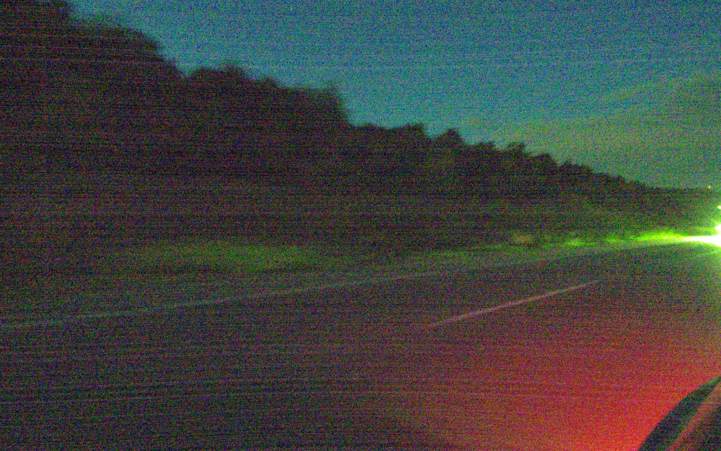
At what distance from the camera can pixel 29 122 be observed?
19.0m

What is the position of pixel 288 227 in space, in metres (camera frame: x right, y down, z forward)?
(-3.00, 0.06, 16.42)

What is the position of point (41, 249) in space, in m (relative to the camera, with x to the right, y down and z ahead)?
(-8.70, 0.64, 10.82)

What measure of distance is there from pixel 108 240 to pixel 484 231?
66.7ft

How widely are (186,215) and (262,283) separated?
6.55 m

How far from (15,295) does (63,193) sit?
638 centimetres

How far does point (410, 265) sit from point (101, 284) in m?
8.79

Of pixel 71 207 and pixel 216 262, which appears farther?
pixel 71 207

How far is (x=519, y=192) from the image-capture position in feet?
129

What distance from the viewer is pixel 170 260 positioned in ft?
35.2

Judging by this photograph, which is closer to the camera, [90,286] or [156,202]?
[90,286]

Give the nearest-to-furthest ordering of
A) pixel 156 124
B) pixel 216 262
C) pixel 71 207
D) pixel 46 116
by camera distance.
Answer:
pixel 216 262
pixel 71 207
pixel 46 116
pixel 156 124

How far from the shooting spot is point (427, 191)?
31.6 m

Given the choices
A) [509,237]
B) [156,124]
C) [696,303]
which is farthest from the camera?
[509,237]

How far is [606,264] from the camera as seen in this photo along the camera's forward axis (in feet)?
45.3

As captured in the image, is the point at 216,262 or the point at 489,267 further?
the point at 489,267

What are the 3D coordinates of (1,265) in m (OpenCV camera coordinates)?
(-8.11, 0.87, 8.95)

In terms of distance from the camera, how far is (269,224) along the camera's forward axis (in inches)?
627

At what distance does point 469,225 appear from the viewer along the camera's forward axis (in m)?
24.9

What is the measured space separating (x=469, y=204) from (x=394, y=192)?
20.8 ft

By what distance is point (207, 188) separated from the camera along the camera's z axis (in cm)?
1720

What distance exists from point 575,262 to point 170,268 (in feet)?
44.4

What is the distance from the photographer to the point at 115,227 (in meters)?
12.7
